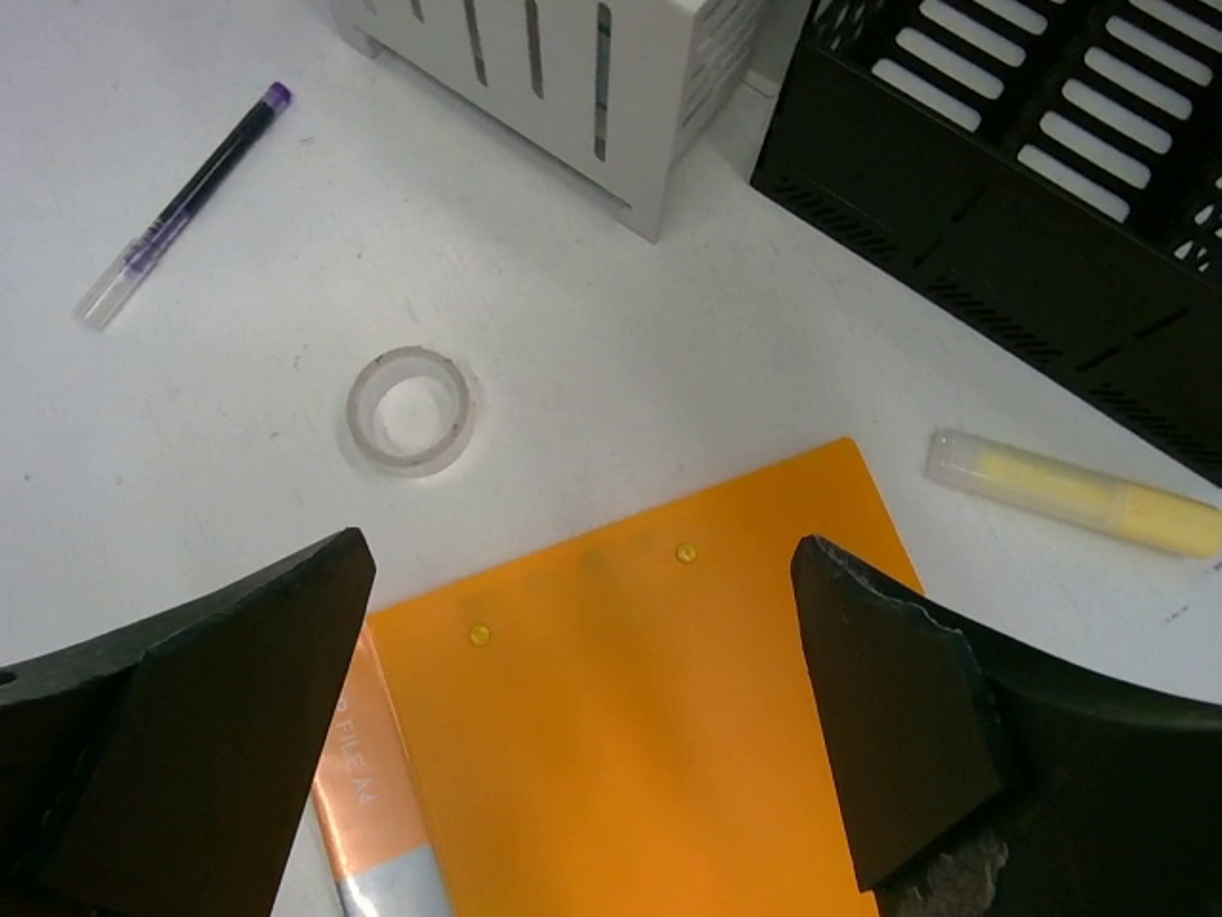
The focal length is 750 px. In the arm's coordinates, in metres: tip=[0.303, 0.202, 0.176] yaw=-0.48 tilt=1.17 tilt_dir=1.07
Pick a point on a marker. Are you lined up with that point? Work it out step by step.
Marker: pixel (134, 266)
Going straight down, the gripper lands at: (578, 618)
Error right in the picture ≈ -0.199 m
Error up in the picture ≈ 0.150 m
Picture right, in the arm's axes = (cos(yaw), sin(yaw)) = (cos(-0.48), sin(-0.48)) = (0.887, -0.462)
Picture up, in the arm's axes = (-sin(yaw), cos(yaw)) = (0.462, 0.887)
Move = error right · picture right + error up · picture up = -0.199 · (0.887, -0.462) + 0.150 · (0.462, 0.887) = (-0.107, 0.225) m
New position = tip + move = (0.303, 0.202) + (-0.107, 0.225) = (0.196, 0.427) m
Length of the move = √((-0.107)² + 0.225²) = 0.249 m
Lined up (within 0.02 m)? 0.249 ≥ 0.02, so no
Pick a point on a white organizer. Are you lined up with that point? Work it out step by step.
White organizer: pixel (613, 85)
Going straight down, the gripper lands at: (578, 618)
Error right in the picture ≈ 0.008 m
Error up in the picture ≈ 0.181 m
Picture right, in the arm's axes = (cos(yaw), sin(yaw)) = (cos(-0.48), sin(-0.48)) = (0.887, -0.462)
Picture up, in the arm's axes = (-sin(yaw), cos(yaw)) = (0.462, 0.887)
Move = error right · picture right + error up · picture up = 0.008 · (0.887, -0.462) + 0.181 · (0.462, 0.887) = (0.091, 0.157) m
New position = tip + move = (0.303, 0.202) + (0.091, 0.157) = (0.394, 0.359) m
Length of the move = √(0.091² + 0.157²) = 0.181 m
Lined up (within 0.02 m)? 0.181 ≥ 0.02, so no
